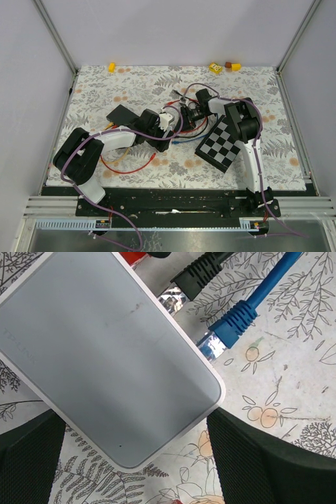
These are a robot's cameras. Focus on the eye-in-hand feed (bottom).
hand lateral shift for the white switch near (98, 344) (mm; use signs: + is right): -17
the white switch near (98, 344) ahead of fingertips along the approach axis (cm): 0.7
